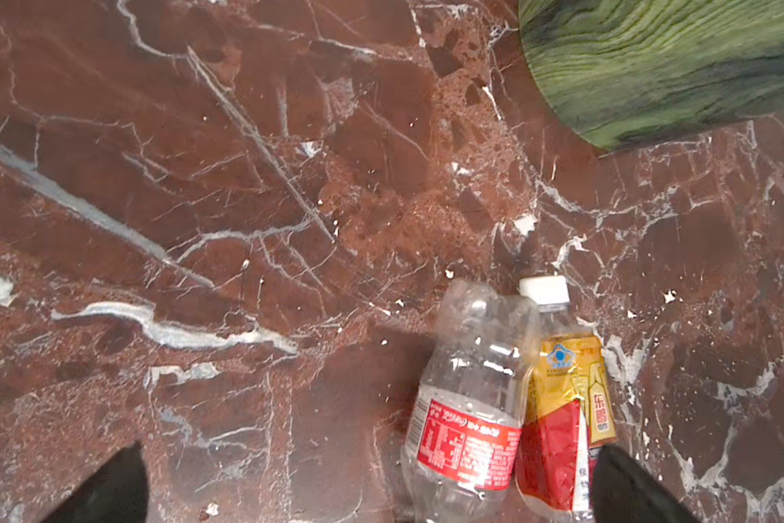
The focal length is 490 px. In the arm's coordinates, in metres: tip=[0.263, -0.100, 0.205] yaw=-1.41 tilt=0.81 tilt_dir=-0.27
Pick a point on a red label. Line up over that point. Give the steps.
Red label: at (466, 447)
Going straight down, the gripper lands at: (217, 385)
Error right in the image ≈ 0.122 m
Error up in the image ≈ -0.030 m
Image right, in the arm's axes = (cos(yaw), sin(yaw)) = (cos(-1.41), sin(-1.41)) = (0.160, -0.987)
Image up, in the arm's axes = (-sin(yaw), cos(yaw)) = (0.987, 0.160)
Move = error right × image right + error up × image up = 0.122 × (0.160, -0.987) + (-0.030) × (0.987, 0.160) = (-0.010, -0.125) m
New position = tip + move = (0.263, -0.100) + (-0.010, -0.125) = (0.253, -0.225) m
Length of the move = √((-0.010)² + (-0.125)²) = 0.125 m
Lined up already (within 0.02 m)? 0.125 ≥ 0.02, so no
